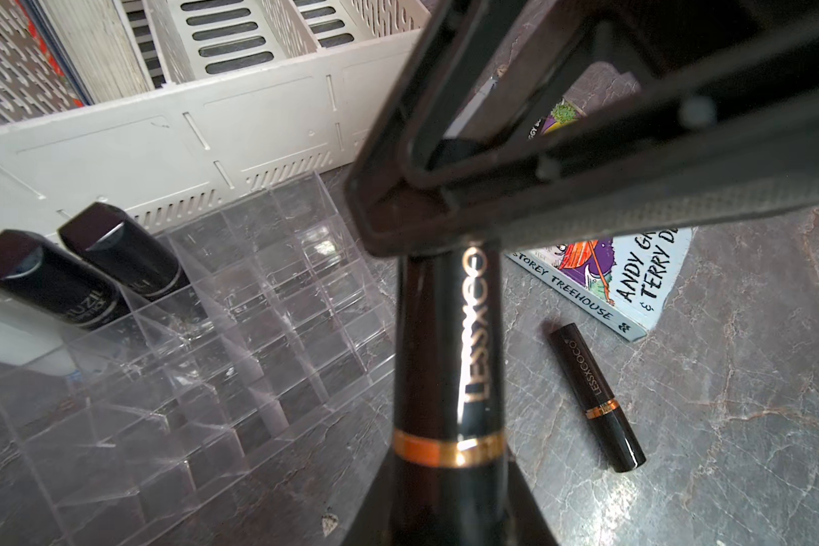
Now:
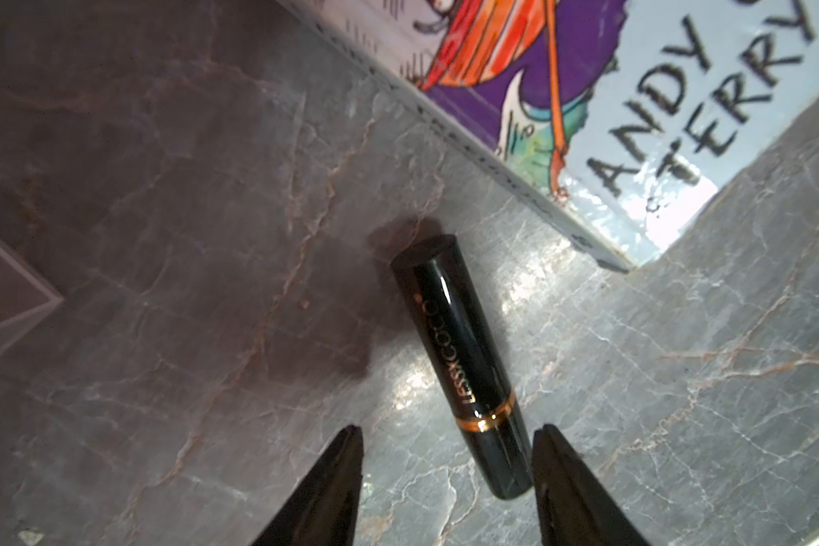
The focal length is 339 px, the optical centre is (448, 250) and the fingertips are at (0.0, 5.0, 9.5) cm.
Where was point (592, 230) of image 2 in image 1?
[627, 316]
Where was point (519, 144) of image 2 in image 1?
[592, 285]
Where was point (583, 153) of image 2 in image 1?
[614, 288]
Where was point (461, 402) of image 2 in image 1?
[593, 396]
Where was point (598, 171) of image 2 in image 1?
[621, 293]
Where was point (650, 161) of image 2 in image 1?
[637, 290]
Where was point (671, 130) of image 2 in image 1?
[640, 281]
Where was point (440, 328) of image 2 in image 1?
[578, 354]
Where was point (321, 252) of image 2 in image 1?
[513, 337]
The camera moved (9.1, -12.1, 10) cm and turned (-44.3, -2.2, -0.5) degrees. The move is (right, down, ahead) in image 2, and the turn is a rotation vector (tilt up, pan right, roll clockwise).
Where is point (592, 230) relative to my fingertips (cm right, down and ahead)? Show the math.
Same point in image 1: (627, 316)
Lens distortion: small, but non-square pixels can throw off triangulation
Depth by eye: about 8.4 cm
Right of the camera = (x - centre x) * depth / focal length = (592 - 448) * 8.4 / 339 = 3.6 cm
Down from the camera = (y - centre y) * depth / focal length = (230 - 250) * 8.4 / 339 = -0.5 cm
From the fingertips = (right, down, depth) - fingertips = (3.6, -0.5, 8.4) - (0.0, 5.0, 9.5) = (3.6, -5.5, -1.1) cm
Is that point where the fingertips would close? no
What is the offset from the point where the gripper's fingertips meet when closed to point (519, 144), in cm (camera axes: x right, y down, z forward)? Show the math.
Same point in image 1: (592, 285)
Lens distortion: small, but non-square pixels can throw off triangulation
Depth by eye: about 7.7 cm
Right of the camera: about 1.6 cm
Down from the camera: about -2.2 cm
From the fingertips = (right, down, depth) - fingertips = (1.6, -2.2, 7.7) - (0.0, 5.0, 9.5) = (1.6, -7.2, -1.8) cm
Is that point where the fingertips would close? no
